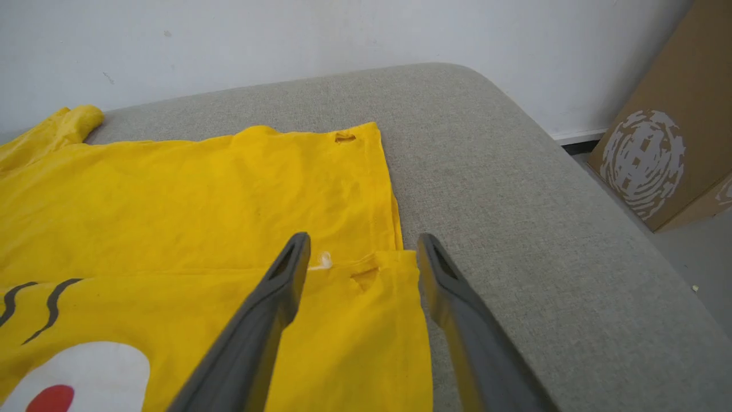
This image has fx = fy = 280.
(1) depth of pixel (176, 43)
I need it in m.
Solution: 0.424 metres
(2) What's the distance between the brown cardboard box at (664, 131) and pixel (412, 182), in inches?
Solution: 25.9 inches
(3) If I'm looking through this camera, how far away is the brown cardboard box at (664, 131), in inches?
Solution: 21.3 inches
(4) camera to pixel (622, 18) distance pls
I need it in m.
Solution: 0.507 metres
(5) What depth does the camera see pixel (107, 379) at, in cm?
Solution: 14.0 centimetres
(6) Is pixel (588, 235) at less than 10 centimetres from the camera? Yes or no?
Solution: No
